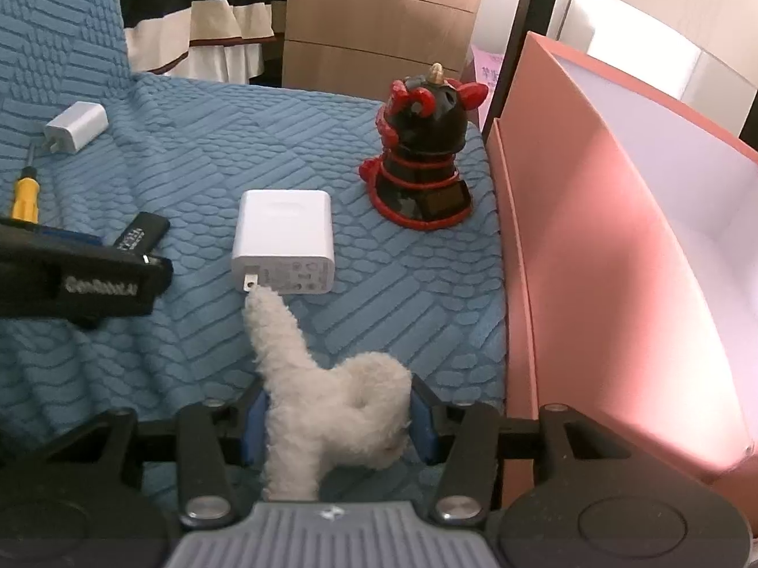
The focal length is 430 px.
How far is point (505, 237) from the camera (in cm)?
25.5
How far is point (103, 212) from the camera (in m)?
0.256
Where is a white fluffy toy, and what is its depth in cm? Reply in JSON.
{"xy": [327, 404], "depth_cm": 13.1}
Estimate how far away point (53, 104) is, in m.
0.293
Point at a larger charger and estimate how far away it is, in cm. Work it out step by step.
Position in the image: (284, 249)
Edges: (233, 241), (333, 242)
Size in the image = √((333 - 233)² + (242 - 241)²) = 100 px
Actual size ≈ 5.0 cm
Depth = focal length × actual size / size in the image = 430 × 5.0 / 100 = 21.5 cm
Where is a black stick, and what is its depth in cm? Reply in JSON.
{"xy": [141, 232], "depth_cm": 23.4}
